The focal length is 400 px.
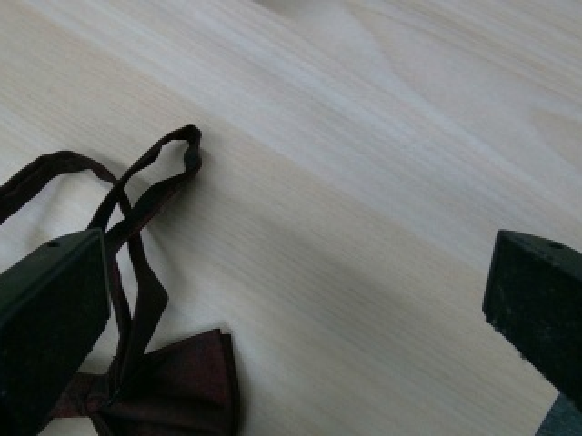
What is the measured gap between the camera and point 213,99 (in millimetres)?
165

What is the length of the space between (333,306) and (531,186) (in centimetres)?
8.9

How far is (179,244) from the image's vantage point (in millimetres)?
160

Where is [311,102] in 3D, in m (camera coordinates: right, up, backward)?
(0.008, 0.047, -0.163)

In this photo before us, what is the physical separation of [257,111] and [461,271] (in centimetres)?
10.2

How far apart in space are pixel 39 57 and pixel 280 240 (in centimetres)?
13.8

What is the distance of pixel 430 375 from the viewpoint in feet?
0.50

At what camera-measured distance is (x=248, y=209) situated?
16.0 cm

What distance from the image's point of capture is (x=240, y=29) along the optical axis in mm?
168

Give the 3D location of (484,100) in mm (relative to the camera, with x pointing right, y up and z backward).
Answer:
(76, 46, -161)

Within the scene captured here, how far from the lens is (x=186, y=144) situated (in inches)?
6.43

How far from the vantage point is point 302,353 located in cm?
15.4

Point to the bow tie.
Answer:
(177, 386)

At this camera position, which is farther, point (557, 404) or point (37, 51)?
point (37, 51)

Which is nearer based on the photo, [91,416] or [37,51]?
[91,416]

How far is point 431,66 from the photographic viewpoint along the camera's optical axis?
163mm

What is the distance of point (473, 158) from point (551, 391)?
0.09 metres
